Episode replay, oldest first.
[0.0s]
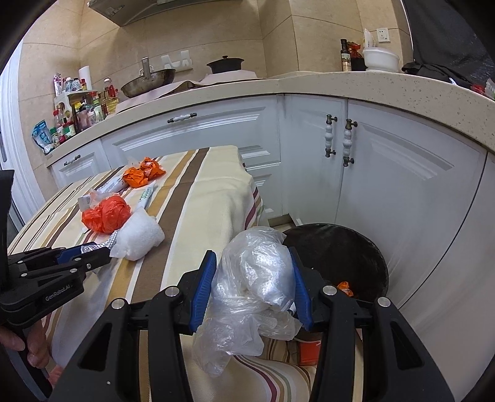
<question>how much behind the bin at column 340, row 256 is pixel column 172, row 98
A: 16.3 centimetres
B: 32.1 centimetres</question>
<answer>A</answer>
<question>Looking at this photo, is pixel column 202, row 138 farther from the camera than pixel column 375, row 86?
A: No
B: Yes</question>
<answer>B</answer>
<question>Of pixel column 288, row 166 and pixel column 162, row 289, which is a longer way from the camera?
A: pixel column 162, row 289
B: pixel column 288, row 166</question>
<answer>B</answer>
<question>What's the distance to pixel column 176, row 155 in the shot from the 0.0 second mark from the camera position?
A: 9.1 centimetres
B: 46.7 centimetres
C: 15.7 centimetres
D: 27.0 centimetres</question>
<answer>B</answer>
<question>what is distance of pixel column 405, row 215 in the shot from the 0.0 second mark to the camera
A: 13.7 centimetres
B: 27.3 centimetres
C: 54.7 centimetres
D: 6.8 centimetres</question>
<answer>B</answer>
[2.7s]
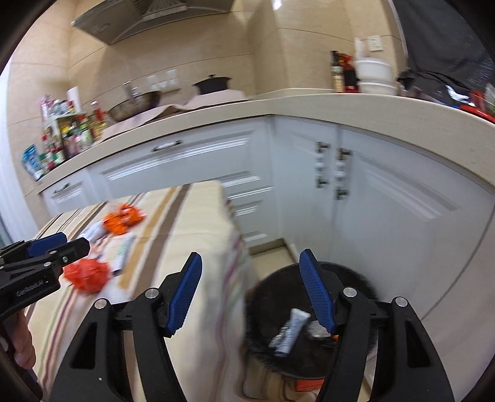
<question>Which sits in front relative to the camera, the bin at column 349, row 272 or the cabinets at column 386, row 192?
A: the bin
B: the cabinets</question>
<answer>B</answer>
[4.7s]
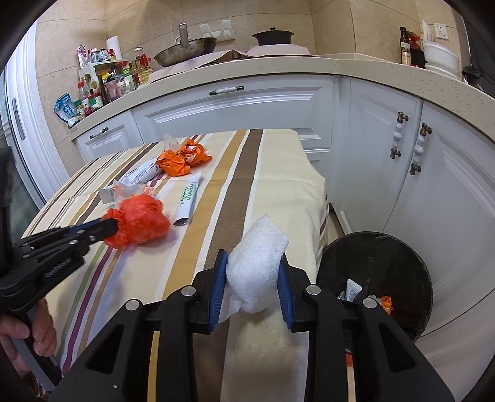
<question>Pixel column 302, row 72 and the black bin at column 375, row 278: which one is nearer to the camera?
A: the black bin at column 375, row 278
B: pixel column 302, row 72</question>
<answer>A</answer>
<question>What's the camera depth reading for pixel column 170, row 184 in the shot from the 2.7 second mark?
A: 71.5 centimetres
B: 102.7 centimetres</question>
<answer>A</answer>
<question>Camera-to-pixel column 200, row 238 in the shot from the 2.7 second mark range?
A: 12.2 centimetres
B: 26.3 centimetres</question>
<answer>B</answer>
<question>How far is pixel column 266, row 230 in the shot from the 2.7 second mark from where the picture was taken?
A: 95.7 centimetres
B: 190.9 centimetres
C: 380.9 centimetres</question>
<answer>A</answer>
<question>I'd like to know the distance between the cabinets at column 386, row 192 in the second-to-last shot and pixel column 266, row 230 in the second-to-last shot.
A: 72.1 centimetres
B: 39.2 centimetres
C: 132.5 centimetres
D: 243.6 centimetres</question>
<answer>A</answer>
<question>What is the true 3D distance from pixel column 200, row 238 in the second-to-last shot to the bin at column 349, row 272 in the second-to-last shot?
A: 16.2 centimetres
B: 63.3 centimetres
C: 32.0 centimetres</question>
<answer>C</answer>
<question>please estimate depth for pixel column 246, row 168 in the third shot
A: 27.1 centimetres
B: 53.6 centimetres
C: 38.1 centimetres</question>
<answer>A</answer>
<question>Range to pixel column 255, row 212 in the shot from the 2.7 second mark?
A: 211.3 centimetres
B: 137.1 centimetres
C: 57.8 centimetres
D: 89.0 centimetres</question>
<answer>D</answer>
